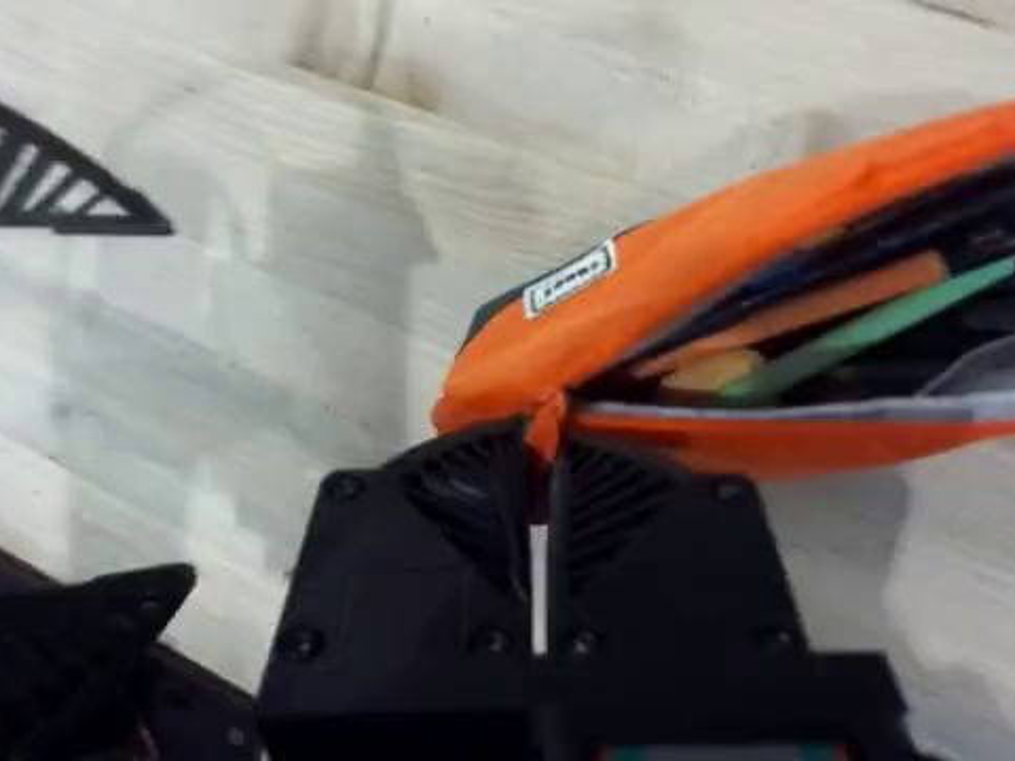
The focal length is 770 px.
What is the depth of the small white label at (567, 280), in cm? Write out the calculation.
True size ~ 3.5 cm
Edges: (525, 306), (614, 253)
Size in pixels = sqrt((614 - 525)**2 + (306 - 253)**2) = 104 px
Depth = focal length * true size / size in pixels = 770 * 3.5 / 104 = 25.9 cm
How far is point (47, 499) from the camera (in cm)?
40.5
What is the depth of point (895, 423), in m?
0.214
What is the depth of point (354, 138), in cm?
34.1
